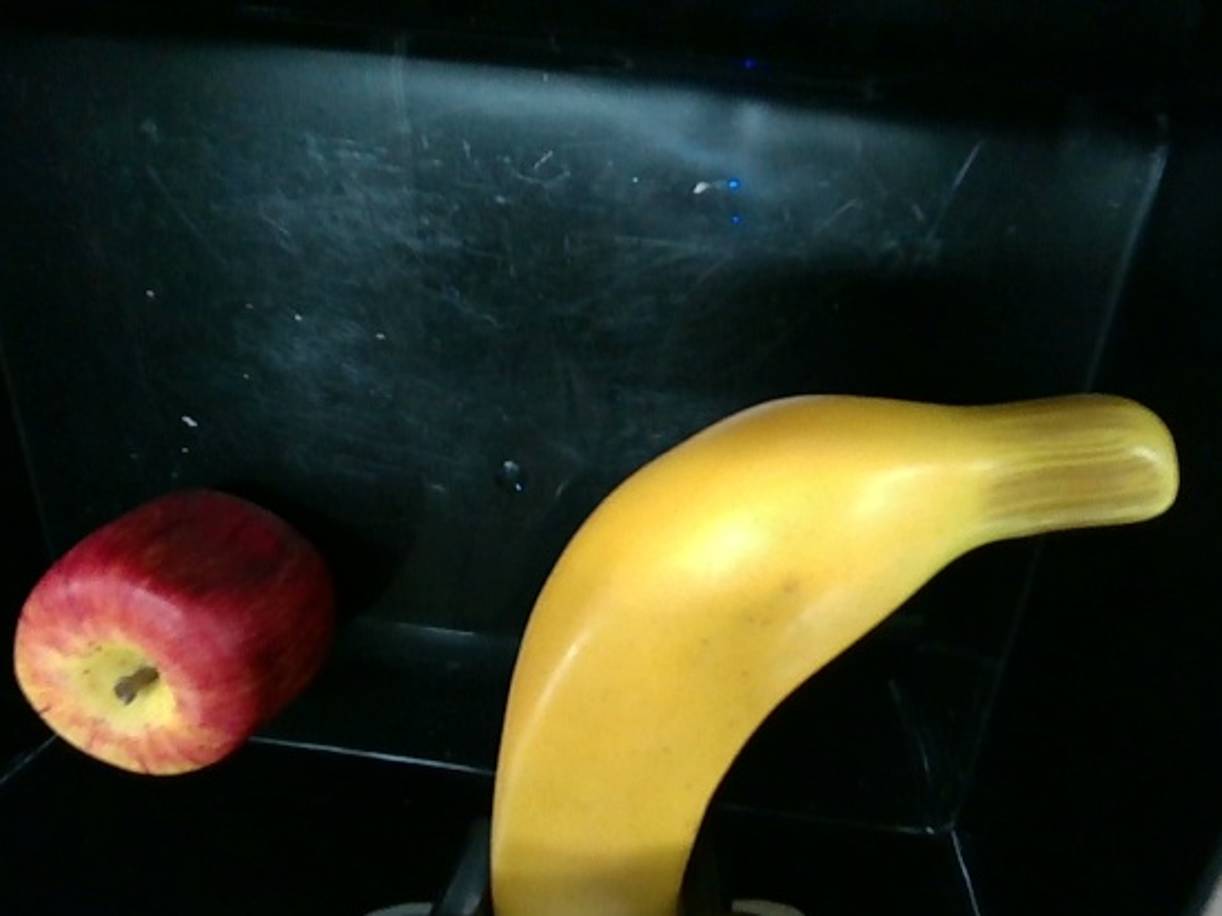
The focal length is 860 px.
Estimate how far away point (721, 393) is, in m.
0.230
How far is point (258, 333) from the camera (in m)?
0.236
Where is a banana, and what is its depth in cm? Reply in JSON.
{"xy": [759, 544], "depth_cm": 10.7}
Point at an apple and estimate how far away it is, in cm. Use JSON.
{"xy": [178, 626], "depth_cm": 20.0}
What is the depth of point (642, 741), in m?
0.116
